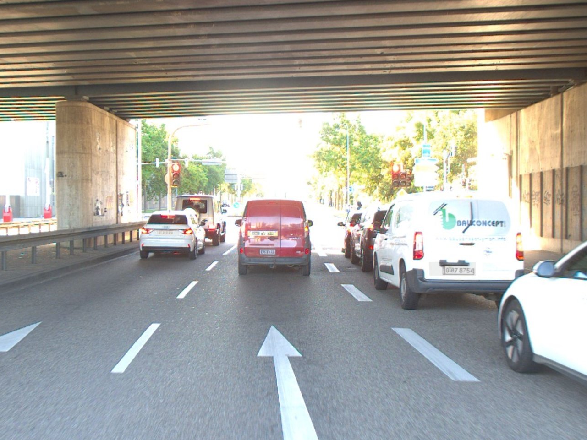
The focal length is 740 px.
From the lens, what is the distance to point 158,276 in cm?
1690

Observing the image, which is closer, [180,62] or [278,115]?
[180,62]

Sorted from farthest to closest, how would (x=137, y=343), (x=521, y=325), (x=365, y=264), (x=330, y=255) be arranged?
1. (x=330, y=255)
2. (x=365, y=264)
3. (x=137, y=343)
4. (x=521, y=325)

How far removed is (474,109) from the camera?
30.3m

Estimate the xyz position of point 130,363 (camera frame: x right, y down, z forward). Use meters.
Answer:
(-1.64, 1.38, 7.40)

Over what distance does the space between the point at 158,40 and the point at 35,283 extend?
19.4 feet

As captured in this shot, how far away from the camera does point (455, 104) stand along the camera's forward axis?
94.3ft

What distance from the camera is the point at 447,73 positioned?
23.5 m

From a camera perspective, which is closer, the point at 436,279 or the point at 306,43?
the point at 436,279

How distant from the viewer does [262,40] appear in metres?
16.6

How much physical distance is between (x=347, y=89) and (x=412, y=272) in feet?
46.4

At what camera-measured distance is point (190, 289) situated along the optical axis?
570 inches

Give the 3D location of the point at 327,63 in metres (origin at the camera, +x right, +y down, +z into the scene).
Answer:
(0.90, -3.93, 19.56)

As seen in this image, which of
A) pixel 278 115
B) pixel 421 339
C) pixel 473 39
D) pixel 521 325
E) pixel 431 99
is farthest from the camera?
pixel 278 115

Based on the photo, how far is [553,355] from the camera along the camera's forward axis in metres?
6.88

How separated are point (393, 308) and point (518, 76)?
13.5 metres

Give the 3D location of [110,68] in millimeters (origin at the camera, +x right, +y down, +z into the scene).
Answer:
(-5023, -3952, 20000)

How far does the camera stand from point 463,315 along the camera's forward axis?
1139 cm

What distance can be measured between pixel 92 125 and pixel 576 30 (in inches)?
610

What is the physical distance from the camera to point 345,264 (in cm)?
2139

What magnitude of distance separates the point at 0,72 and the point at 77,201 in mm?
5360

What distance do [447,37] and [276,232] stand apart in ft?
18.8
